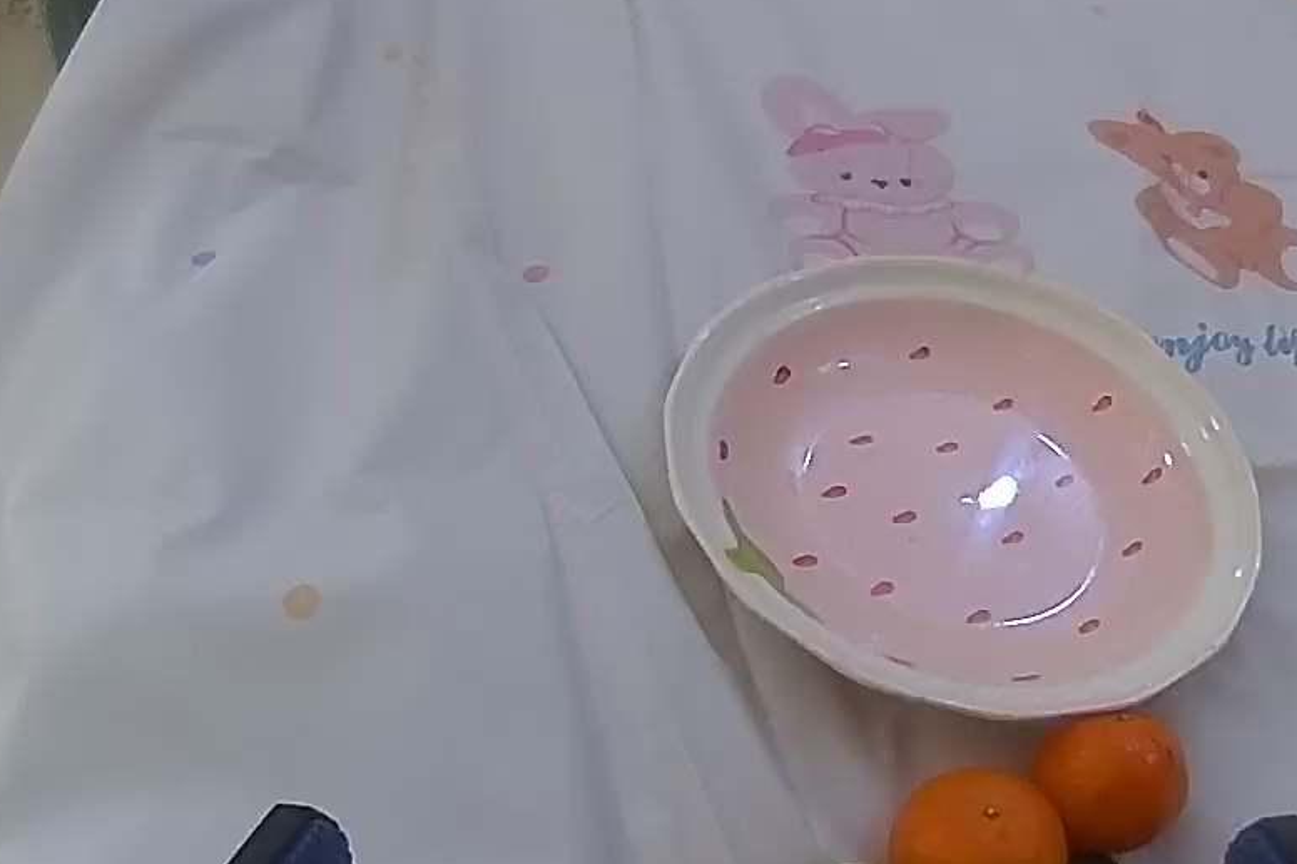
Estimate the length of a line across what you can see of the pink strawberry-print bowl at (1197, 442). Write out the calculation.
Actual size ≈ 19.9 cm
Edges: (667, 390), (1254, 586)
Size in pixels = sqrt((1254 - 667)^2 + (586 - 390)^2) = 619 px
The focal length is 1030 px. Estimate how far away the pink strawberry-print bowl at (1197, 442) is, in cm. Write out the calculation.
Depth = focal length * actual size / size in pixels = 1030 * 19.9 / 619 = 33.1 cm
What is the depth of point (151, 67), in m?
0.35
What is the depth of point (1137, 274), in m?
0.42
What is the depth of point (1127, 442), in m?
0.36
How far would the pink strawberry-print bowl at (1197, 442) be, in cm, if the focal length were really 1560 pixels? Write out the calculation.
Depth = focal length * actual size / size in pixels = 1560 * 19.9 / 619 = 50.2 cm
